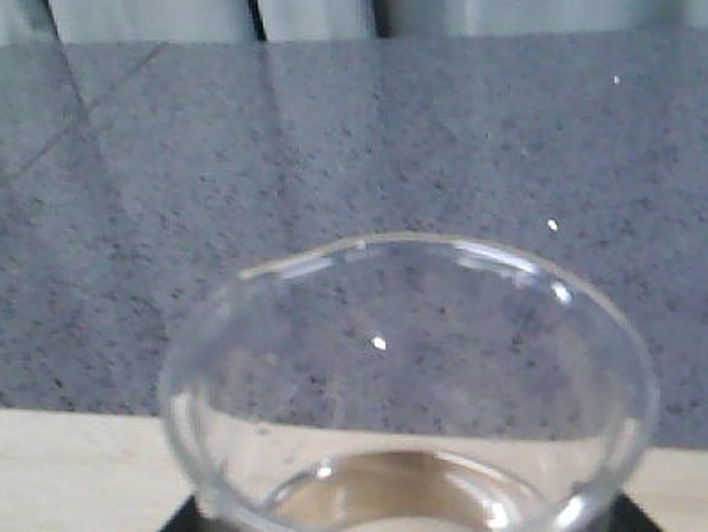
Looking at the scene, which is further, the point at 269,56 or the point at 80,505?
the point at 269,56

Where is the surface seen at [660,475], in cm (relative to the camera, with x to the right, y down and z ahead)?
(6.2, 4.3, 17.5)

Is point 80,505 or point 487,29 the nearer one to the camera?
point 80,505

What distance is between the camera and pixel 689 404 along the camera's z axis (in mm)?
216

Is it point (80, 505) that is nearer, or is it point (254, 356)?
point (254, 356)

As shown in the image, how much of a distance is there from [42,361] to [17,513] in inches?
3.19

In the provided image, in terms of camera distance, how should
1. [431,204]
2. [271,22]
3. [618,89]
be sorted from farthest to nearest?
1. [271,22]
2. [618,89]
3. [431,204]

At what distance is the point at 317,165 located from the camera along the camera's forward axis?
0.358m

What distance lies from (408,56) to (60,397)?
0.266 metres

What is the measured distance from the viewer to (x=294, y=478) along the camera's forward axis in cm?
10.9

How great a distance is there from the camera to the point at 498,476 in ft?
0.375

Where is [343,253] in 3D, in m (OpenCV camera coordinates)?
(-0.001, -0.001, 0.106)

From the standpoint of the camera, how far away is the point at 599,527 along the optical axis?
0.325ft

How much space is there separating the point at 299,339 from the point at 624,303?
0.173m

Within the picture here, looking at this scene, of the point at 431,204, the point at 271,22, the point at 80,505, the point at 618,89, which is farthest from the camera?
the point at 271,22

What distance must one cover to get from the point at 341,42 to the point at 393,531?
391 millimetres

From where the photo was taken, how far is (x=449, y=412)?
114mm

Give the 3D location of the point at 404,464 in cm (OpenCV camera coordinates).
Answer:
(0.7, 2.6, 11.5)

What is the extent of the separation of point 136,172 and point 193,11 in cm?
15.8

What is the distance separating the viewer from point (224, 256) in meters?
0.306

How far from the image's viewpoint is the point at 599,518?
10.0 centimetres

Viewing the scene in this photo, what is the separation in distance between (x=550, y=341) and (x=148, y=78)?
397 millimetres

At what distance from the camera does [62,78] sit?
476 mm
